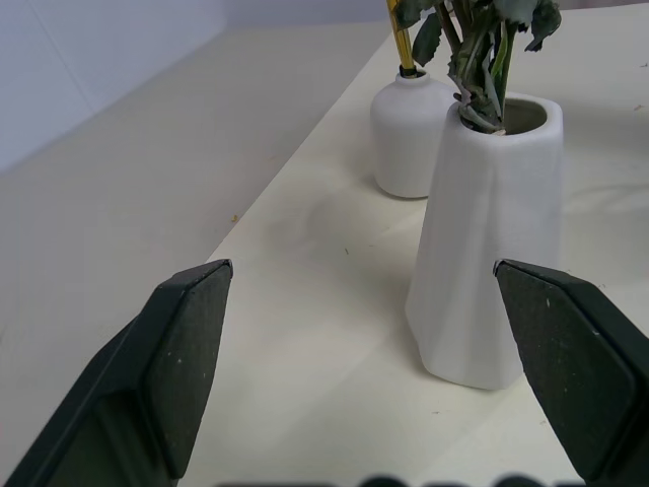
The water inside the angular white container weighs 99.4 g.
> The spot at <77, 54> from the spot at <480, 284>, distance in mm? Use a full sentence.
Going straight from the spot at <77, 54> to the spot at <480, 284> covers 676 mm.
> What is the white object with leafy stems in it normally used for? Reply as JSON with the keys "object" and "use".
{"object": "vase", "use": "holding and displaying flowers or plant stems"}
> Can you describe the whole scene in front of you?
Two white vases holding stems stand on a pale surface scattered with a few small bits of debris. The taller, angular vase is nearer and holds leafy green stems, while a rounder one sits behind it. My two dark gripper fingers reach in from the left and right.
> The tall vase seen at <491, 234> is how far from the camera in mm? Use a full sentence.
In camera coordinates, the tall vase seen at <491, 234> has a depth of 151 mm.
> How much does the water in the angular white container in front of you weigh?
99.4 g
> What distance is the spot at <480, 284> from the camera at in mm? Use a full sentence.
The z-distance from the camera to the spot at <480, 284> is 165 mm.
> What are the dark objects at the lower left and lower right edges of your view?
My gripper's fingers
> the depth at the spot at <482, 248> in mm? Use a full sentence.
The spot at <482, 248> appears at a camera distance of 155 mm.
